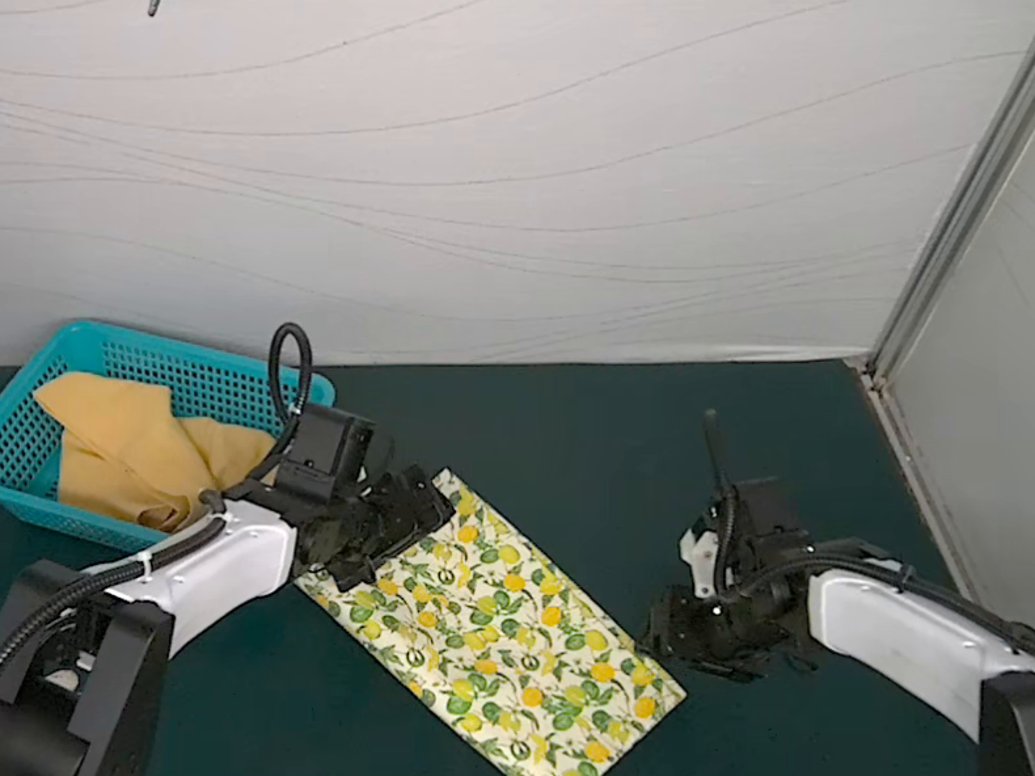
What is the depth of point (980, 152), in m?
1.044
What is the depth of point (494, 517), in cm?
108.4
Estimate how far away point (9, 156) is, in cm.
102.9
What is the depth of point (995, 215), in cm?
107.4
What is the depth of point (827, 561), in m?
0.676
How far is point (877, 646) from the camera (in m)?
0.615
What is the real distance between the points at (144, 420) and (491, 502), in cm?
41.2
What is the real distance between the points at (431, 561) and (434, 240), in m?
0.379
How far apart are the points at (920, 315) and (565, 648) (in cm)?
64.2
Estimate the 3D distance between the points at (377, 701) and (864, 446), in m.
0.695
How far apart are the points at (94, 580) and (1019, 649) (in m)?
0.519
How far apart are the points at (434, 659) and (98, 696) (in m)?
0.484
